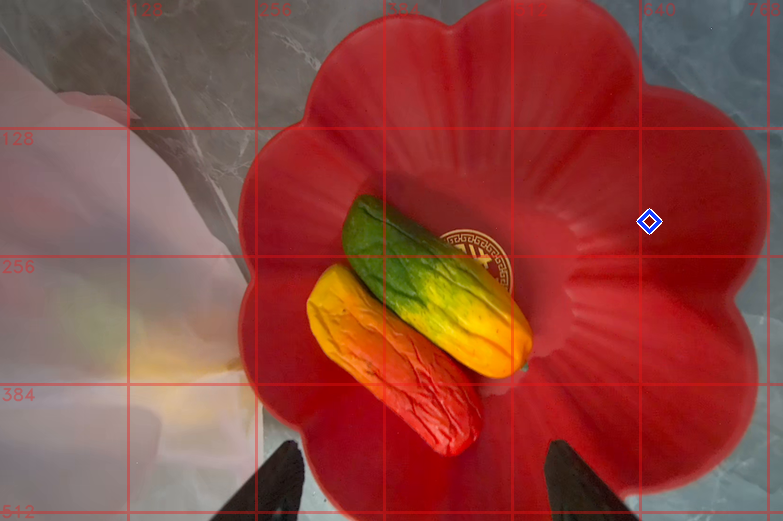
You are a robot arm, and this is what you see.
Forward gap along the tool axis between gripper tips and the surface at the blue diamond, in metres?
0.079 m

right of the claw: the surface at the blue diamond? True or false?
true

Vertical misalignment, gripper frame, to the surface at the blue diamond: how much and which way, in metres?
up by 0.042 m

